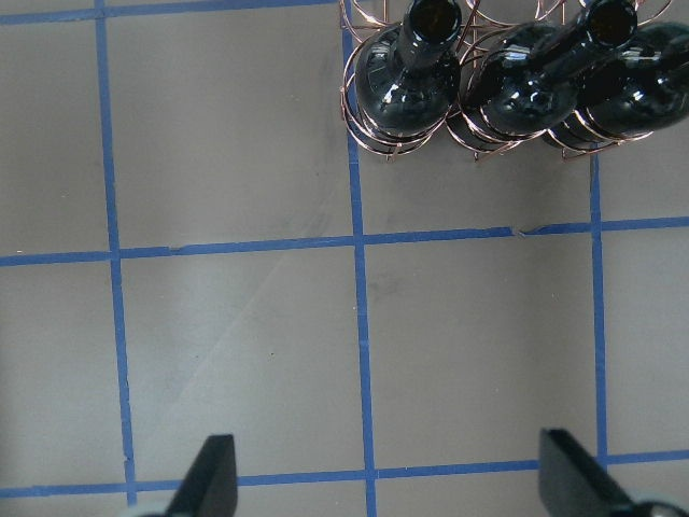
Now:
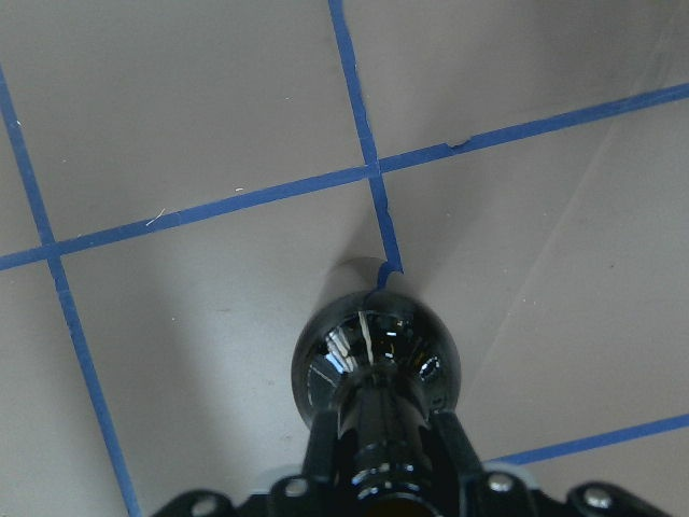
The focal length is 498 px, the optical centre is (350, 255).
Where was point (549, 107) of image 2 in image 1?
[242, 235]
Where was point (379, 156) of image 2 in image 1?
[120, 247]
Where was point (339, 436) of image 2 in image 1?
on the gripper
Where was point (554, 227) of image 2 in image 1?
[235, 319]
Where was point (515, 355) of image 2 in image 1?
[196, 406]
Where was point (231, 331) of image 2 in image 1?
out of view
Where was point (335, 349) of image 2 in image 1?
out of view
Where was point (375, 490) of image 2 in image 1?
moved
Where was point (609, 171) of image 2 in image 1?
[278, 287]
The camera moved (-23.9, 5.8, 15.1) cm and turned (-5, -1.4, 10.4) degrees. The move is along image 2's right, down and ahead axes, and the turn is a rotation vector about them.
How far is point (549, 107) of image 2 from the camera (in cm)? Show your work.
In image 1: (242, 235)
Lens distortion: small
Corrected for the turn = (242, 235) rotated by (5, 1.4, -10.4) degrees = (248, 210)
Parallax in x = 248 − 549 = -301 px
Pixels from centre = 248 − 350 = -102 px
Depth = (focal length × move right − pixels from centre × move ahead) ÷ parallax = (498 × (-23.9) − (-102) × 15.1) ÷ (-301) = (-11902.2 − (-1540.2)) ÷ (-301) = -10362 ÷ (-301) = 34.4 cm
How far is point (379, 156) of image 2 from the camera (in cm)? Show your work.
In image 1: (120, 247)
Lens distortion: small
Corrected for the turn = (120, 247) rotated by (5, 1.4, -10.4) degrees = (133, 244)
Parallax in x = 133 − 379 = -246 px
Pixels from centre = 133 − 350 = -217 px
Depth = (focal length × move right − pixels from centre × move ahead) ÷ parallax = (498 × (-23.9) − (-217) × 15.1) ÷ (-246) = (-11902.2 − (-3276.7)) ÷ (-246) = -8625.5 ÷ (-246) = 35.1 cm
